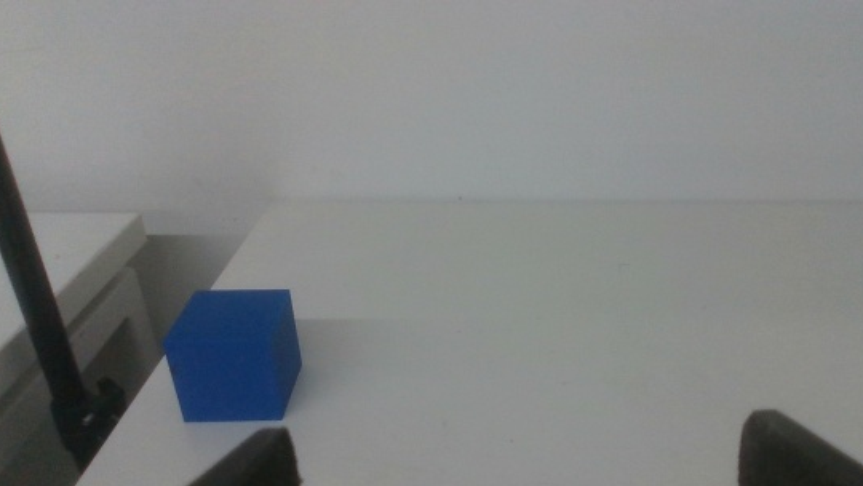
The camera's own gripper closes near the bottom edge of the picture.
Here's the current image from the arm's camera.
How much farther forward along the approach axis is the dark thin rod at [35, 304] than the fingertips? Reply in plain English.
The forward distance from the fingertips along the gripper's axis to the dark thin rod at [35, 304] is 31.1 cm.
how far ahead along the gripper direction is the blue cube at [232, 354]
Reply in plain English.
The axial distance from the jaws to the blue cube at [232, 354] is 22.8 cm.
lateral offset of the blue cube at [232, 354] from the gripper fingers? Reply in plain English.
Relative to the jaws, the side-to-side position of the blue cube at [232, 354] is 13.9 cm to the left.
Which way is the dark thin rod at [35, 304] from the fingertips, left or right, and how far? Reply in plain English.
Seen from the wrist camera, the dark thin rod at [35, 304] is offset from the fingertips by 28.6 cm to the left.
